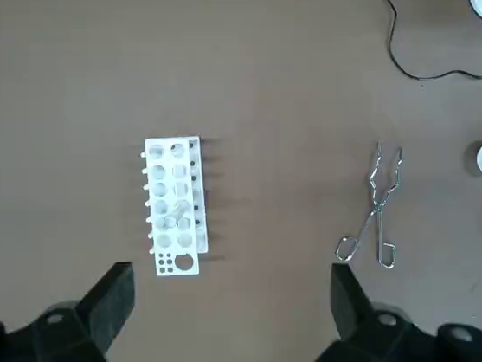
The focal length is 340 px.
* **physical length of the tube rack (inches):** 8.8
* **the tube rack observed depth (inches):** 21.0
